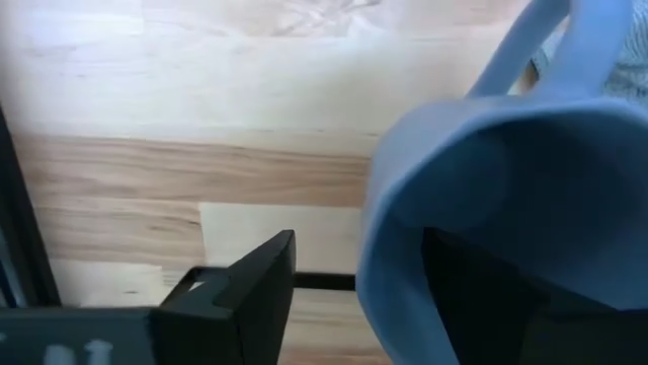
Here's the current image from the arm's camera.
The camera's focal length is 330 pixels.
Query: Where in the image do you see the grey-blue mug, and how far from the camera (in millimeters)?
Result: (506, 203), 161 mm
